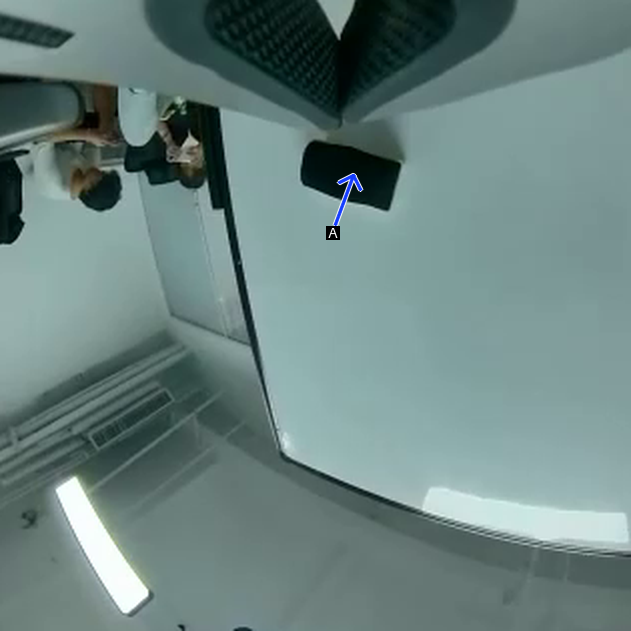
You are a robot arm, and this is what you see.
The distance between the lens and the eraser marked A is 29.8cm.
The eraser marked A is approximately 5.6cm in width.
